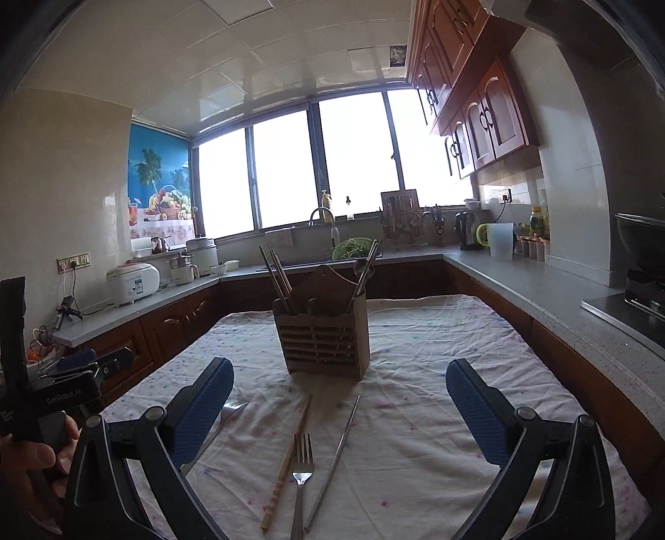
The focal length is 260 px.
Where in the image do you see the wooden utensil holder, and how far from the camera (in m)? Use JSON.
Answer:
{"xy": [322, 337], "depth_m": 0.409}

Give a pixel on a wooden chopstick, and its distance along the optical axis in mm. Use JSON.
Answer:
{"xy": [287, 463], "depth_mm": 235}

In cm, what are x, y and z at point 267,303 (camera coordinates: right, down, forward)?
(-44.5, 11.4, 158.5)

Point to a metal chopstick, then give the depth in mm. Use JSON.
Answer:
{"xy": [333, 463], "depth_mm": 232}

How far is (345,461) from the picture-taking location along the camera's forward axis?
23.6cm

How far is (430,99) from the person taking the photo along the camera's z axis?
1.326 m

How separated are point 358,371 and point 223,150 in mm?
2614

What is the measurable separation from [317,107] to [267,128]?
0.519 m

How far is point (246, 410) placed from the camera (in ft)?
1.115

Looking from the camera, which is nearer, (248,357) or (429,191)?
(248,357)

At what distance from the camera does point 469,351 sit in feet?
1.370

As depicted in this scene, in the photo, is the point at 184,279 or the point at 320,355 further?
the point at 184,279

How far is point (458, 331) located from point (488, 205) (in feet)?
5.555

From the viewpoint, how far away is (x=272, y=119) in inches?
80.21

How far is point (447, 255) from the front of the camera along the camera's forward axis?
125.7 centimetres

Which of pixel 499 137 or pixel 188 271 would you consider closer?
pixel 499 137

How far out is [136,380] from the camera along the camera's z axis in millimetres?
846

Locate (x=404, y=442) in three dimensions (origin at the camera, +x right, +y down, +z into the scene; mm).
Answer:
(78, 184, 250)

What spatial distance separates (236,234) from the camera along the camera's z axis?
7.372ft

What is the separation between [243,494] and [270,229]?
221.5 cm
